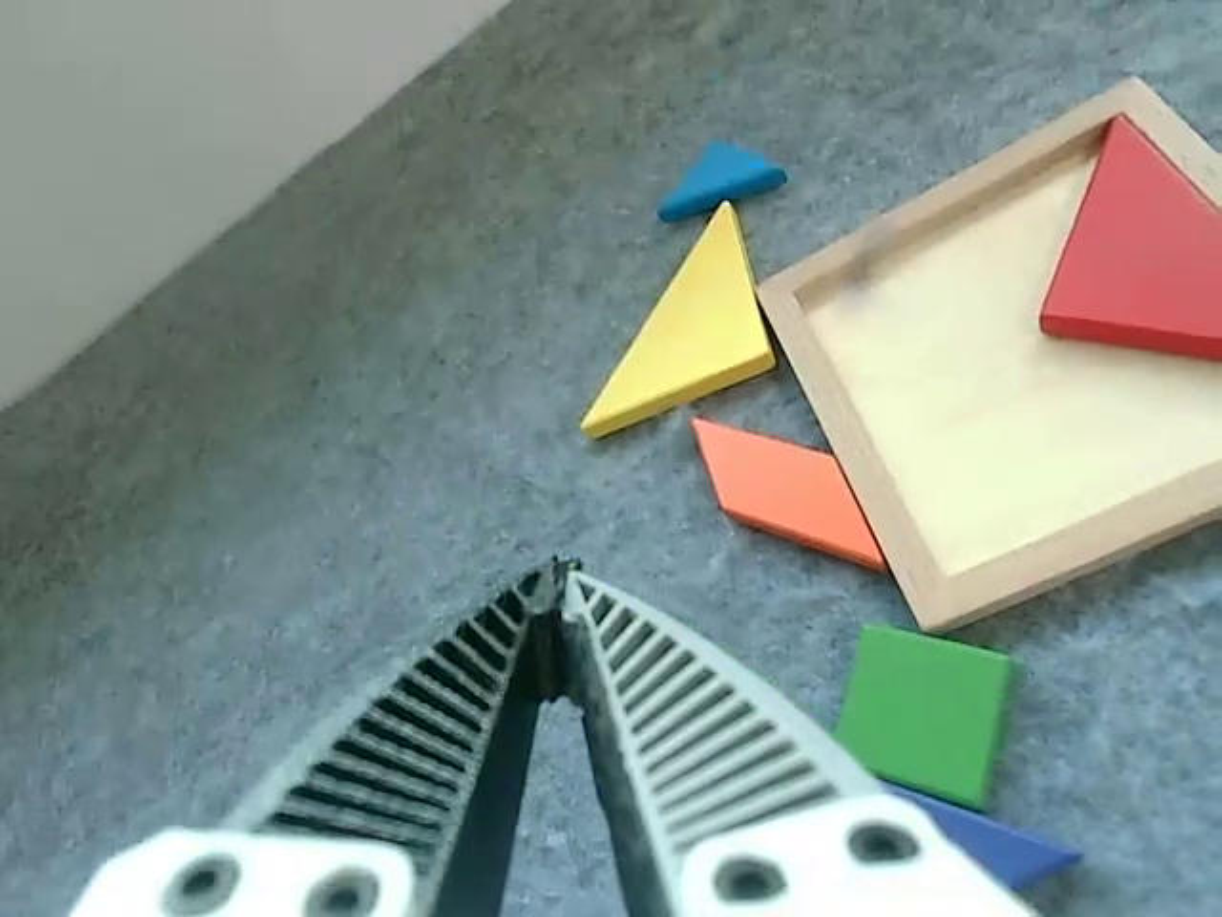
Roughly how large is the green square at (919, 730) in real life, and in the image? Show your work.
Physical size ≈ 3.4 cm
Edges: (907, 783), (942, 640)
Apparent size = √((942 − 907)² + (783 − 640)²) = 147 px
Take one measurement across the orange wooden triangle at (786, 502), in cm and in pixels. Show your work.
Physical size ≈ 2.6 cm
Edges: (776, 533), (804, 448)
Apparent size = √((804 − 776)² + (533 − 448)²) = 89 px
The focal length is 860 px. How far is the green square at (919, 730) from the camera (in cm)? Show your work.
Distance = focal length × physical size ÷ apparent size = 860 × 3.4 ÷ 147 = 19.9 cm
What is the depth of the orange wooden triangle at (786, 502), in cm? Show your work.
Distance = focal length × physical size ÷ apparent size = 860 × 2.6 ÷ 89 = 25.1 cm
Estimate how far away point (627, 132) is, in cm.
35.3
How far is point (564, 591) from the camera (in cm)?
12.1
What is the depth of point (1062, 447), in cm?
22.0
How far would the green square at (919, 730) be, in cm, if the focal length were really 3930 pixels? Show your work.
Distance = focal length × physical size ÷ apparent size = 3930 × 3.4 ÷ 147 = 90.9 cm
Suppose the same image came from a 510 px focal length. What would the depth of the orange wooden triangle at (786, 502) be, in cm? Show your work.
Distance = focal length × physical size ÷ apparent size = 510 × 2.6 ÷ 89 = 14.9 cm
